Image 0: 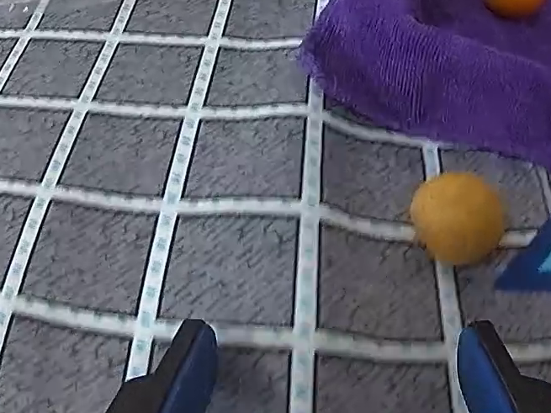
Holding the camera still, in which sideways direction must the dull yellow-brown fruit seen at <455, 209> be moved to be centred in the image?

left

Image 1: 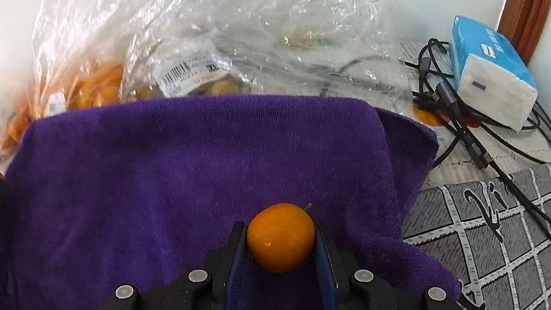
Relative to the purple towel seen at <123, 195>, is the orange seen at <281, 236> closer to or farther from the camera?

closer

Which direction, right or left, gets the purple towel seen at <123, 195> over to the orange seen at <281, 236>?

right

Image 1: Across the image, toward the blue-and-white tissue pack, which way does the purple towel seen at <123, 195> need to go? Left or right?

right

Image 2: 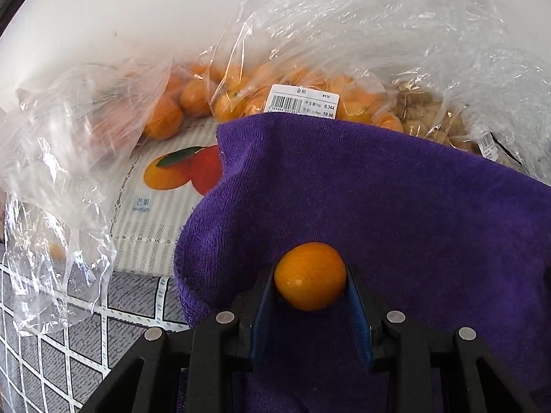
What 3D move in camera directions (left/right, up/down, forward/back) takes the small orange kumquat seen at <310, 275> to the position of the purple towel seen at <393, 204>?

right by 5.6 centimetres, up by 3.2 centimetres, forward by 5.6 centimetres

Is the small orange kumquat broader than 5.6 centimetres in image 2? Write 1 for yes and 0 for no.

0

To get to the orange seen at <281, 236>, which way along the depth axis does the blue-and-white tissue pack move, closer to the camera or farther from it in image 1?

closer

